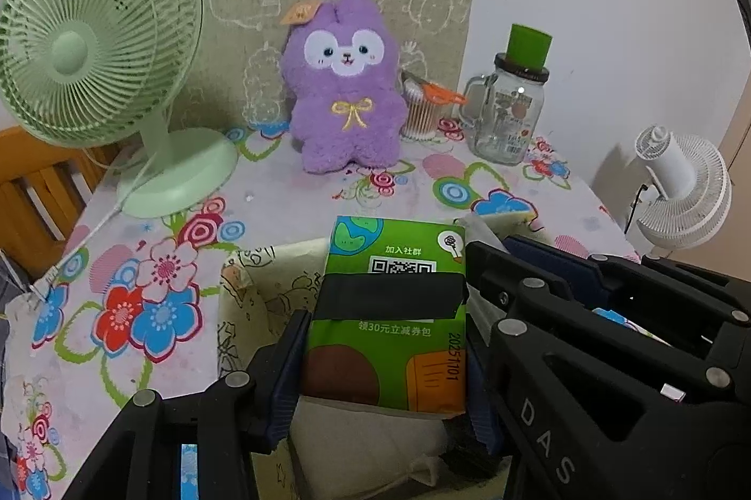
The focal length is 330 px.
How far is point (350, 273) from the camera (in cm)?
11.2
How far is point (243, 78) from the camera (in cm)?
39.5
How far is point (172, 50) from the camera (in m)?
0.190
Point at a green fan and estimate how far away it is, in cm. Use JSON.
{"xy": [138, 20], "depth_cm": 14.8}
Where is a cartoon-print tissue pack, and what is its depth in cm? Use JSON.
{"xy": [386, 337], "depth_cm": 9.7}
